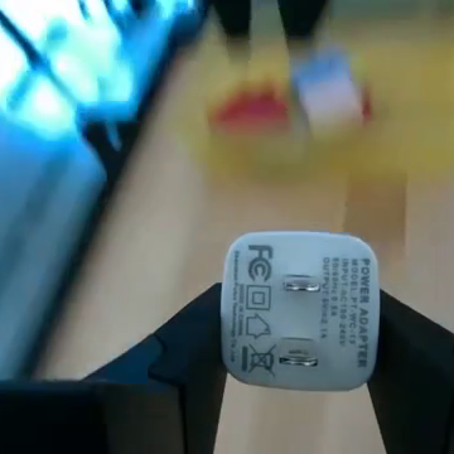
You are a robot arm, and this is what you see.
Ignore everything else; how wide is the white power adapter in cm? 3.1
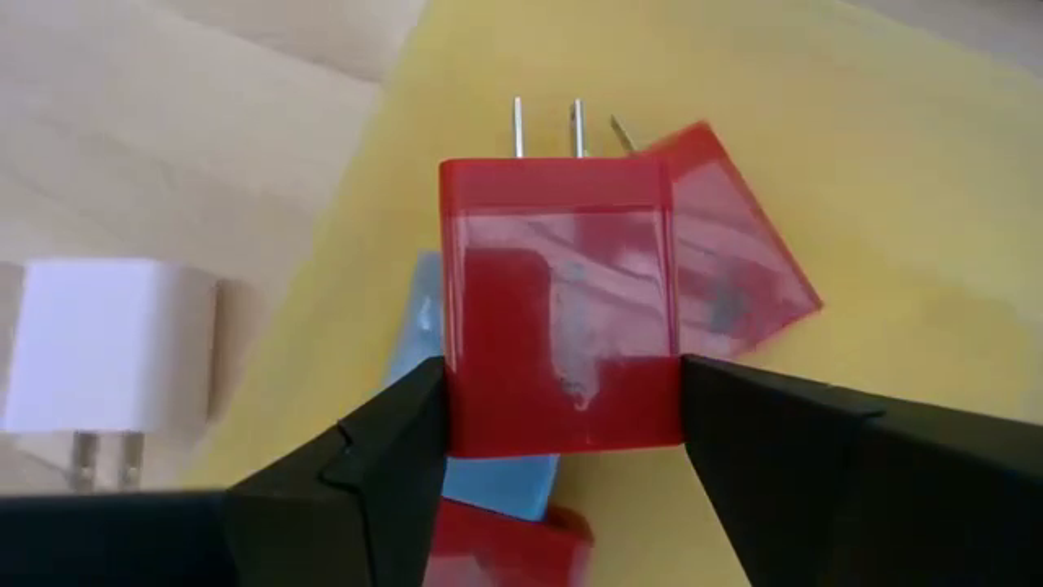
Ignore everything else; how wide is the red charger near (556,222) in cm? 4.2
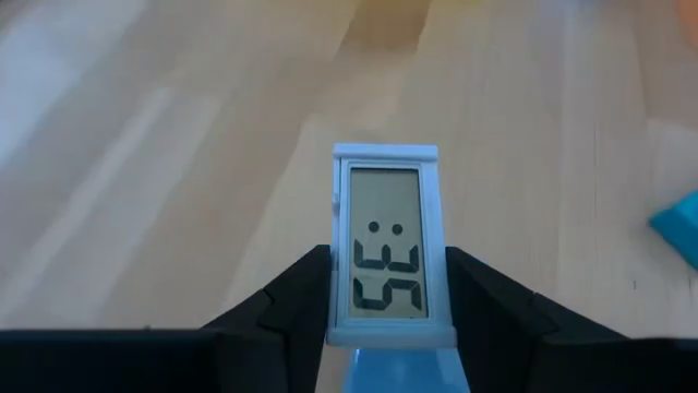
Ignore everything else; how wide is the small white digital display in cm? 2.2
